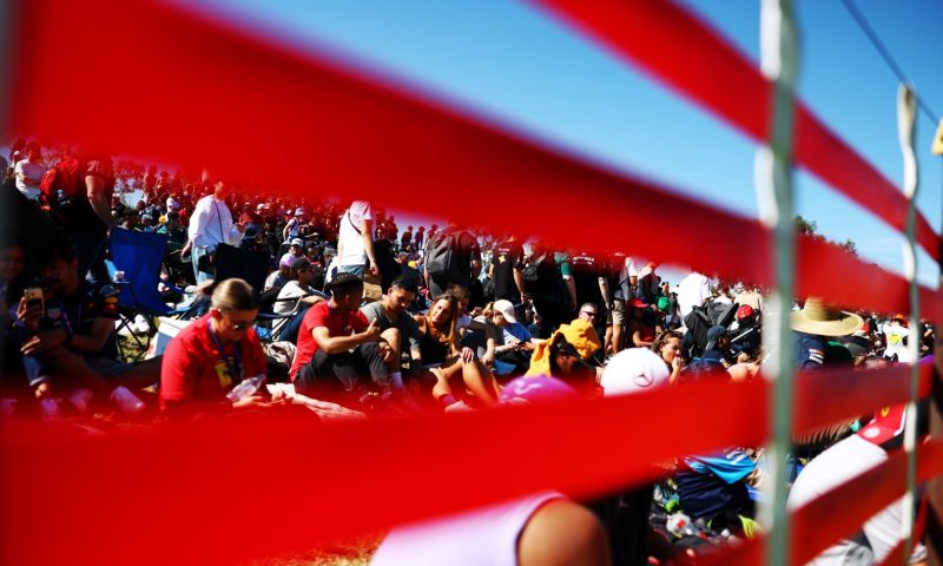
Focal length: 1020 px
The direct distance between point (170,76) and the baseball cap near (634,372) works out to 2.25 metres.
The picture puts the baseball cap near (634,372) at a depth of 3.69 metres.
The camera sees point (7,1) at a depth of 1.82 metres.
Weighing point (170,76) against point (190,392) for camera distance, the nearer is point (170,76).
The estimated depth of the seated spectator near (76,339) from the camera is 4.81 metres.
